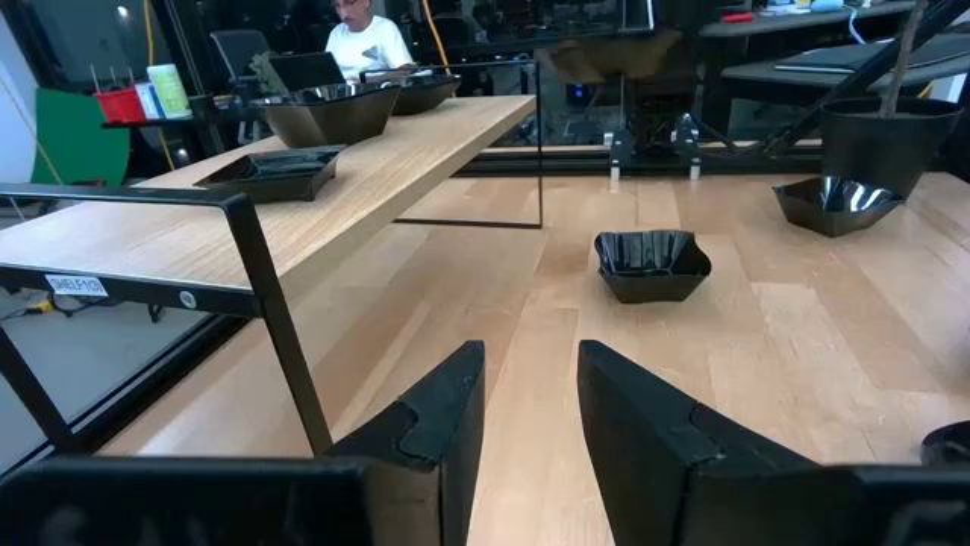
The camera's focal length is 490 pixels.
- the glossy black dish located at (655, 264) span across (inches): 3.5
- the glossy black dish located at (655, 264) depth from viewpoint (inches): 16.5
